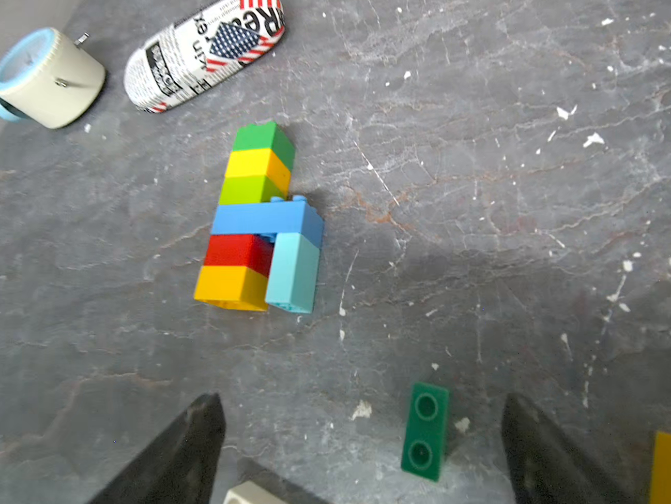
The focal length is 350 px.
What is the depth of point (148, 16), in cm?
40.7
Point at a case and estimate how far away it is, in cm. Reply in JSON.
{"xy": [206, 49], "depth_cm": 29.5}
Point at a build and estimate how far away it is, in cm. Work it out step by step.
Pixel: (260, 223)
Edge pixels: (252, 309), (278, 127)
Size in the image = sqrt((278 - 252)^2 + (309 - 127)^2) = 184 px
True size ≈ 11.4 cm
Distance = focal length * true size / size in the image = 350 * 11.4 / 184 = 21.7 cm
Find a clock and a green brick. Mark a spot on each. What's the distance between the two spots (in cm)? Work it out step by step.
Clock: pixel (47, 77), depth ≈ 32.3 cm
Green brick: pixel (423, 429), depth ≈ 14.5 cm
Difference in the image plane ≈ 37.9 cm
Depth difference = 32.3 - 14.5 = 17.8 cm
Straight-line distance = sqrt(difference in the image plane^2 + depth difference^2) = sqrt(37.9^2 + 17.8^2) = 41.9 cm
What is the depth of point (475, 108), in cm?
24.0
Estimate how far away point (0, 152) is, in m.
0.378
